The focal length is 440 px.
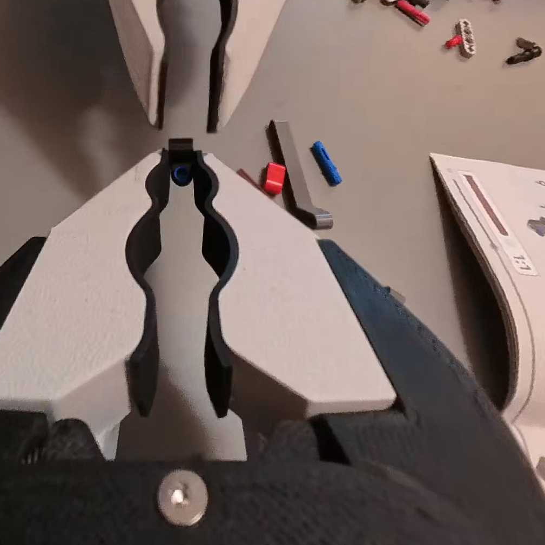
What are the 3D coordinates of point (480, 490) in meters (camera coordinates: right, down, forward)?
(0.024, 0.025, 0.066)

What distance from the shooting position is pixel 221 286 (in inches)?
3.31

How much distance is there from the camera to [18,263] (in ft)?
0.260

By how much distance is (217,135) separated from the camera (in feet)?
0.682

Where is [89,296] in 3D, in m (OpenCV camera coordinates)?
(-0.034, 0.004, 0.077)

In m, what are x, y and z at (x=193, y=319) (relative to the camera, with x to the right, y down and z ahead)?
(-0.034, 0.017, 0.179)

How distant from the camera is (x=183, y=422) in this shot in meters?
0.168

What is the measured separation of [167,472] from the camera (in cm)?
5.6

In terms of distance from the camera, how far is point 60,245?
0.279 ft

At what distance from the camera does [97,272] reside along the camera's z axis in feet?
0.266

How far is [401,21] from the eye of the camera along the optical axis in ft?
0.920

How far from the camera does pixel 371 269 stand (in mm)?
216
